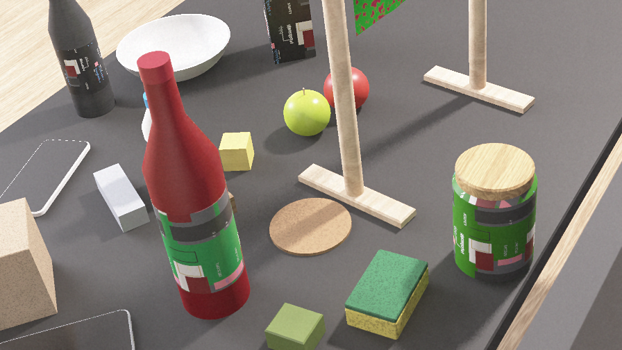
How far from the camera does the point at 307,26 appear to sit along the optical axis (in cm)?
129.3

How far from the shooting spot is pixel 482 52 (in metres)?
1.149

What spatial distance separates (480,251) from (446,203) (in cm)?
14.5

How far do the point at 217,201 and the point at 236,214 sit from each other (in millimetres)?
214

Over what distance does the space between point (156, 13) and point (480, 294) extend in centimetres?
219.9

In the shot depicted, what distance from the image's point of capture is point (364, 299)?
880 mm

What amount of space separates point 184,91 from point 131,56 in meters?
0.120

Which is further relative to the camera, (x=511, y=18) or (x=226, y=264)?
(x=511, y=18)

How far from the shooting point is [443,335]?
2.863ft

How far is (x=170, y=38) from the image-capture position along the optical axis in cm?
139.1

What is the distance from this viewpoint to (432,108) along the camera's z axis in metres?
1.183

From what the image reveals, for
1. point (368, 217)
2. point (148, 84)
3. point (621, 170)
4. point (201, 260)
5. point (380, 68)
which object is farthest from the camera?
point (380, 68)

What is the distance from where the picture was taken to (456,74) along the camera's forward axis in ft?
4.001

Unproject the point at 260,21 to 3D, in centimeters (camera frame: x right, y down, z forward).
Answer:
(-8.4, -25.5, 143.7)

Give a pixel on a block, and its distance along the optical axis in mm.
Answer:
(295, 329), 865 mm

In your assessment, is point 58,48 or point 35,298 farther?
point 58,48

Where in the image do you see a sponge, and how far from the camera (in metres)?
[387,294], 0.882 metres

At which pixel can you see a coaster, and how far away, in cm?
[310,226], 101.8 cm

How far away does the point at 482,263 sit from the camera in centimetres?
90.0

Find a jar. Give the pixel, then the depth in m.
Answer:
[494, 212], 0.851 m

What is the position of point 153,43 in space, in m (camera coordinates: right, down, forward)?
(-0.252, -0.210, 1.382)
